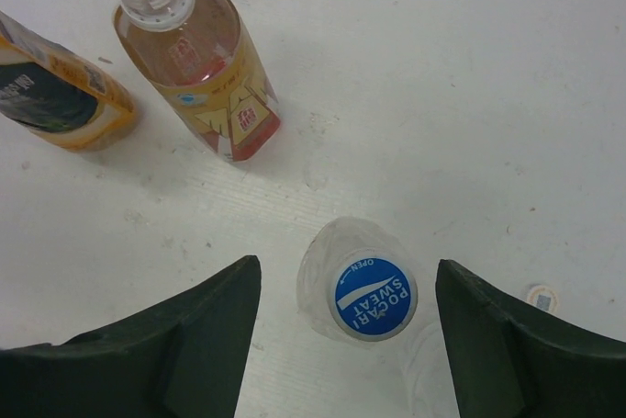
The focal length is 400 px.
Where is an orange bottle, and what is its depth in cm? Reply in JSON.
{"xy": [186, 41], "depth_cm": 18.8}
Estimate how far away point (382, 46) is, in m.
0.360
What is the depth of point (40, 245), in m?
0.323
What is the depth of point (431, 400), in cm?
33.1
